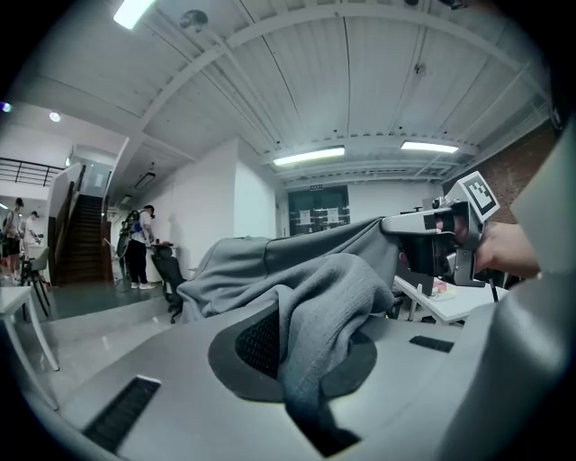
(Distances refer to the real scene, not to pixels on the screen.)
<question>From the spot at (224, 191), how far is the spot at (296, 184)? Reply in plain English.</question>
<answer>I'd say 2.51 meters.</answer>
<question>how far is the spot at (289, 196) from the spot at (274, 184) in real life
Reply in plain English.</question>
<answer>Looks like 1.23 meters.</answer>
<question>Checking: how far is the spot at (220, 150) from the spot at (255, 158)? Reply in plain English.</question>
<answer>Somewhere around 0.70 meters.</answer>
<question>Depth of the spot at (241, 215) from the viewer? Reply in plain English.</question>
<answer>The spot at (241, 215) sits about 2.10 meters away.</answer>
